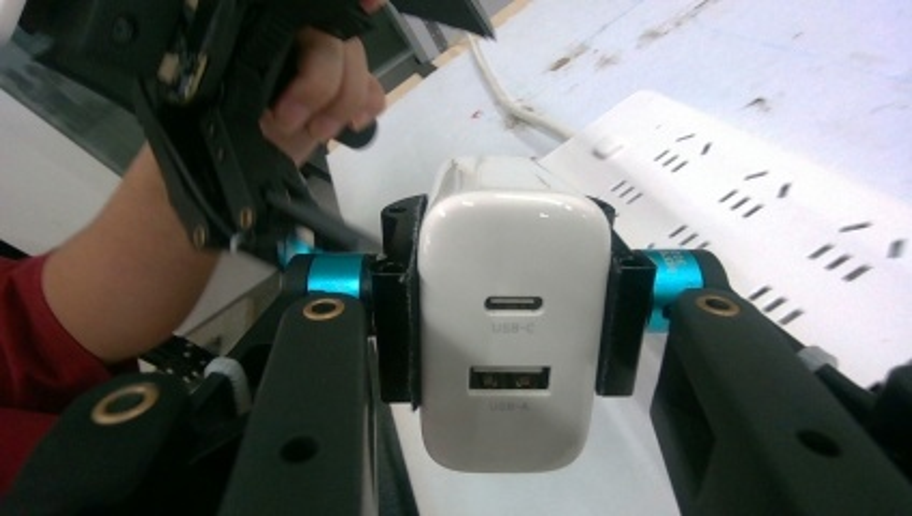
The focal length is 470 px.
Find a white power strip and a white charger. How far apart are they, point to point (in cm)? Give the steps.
White power strip: pixel (704, 188), depth ≈ 20.2 cm
White charger: pixel (515, 239), depth ≈ 8.4 cm
Offset across the image ≈ 10.1 cm
Depth offset = 20.2 - 8.4 = 11.8 cm
Total distance = √(offset across the image² + depth offset²) = √(10.1² + 11.8²) = 15.5 cm
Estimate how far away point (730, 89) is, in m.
0.27
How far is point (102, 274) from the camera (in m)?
0.30
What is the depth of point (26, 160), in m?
1.61
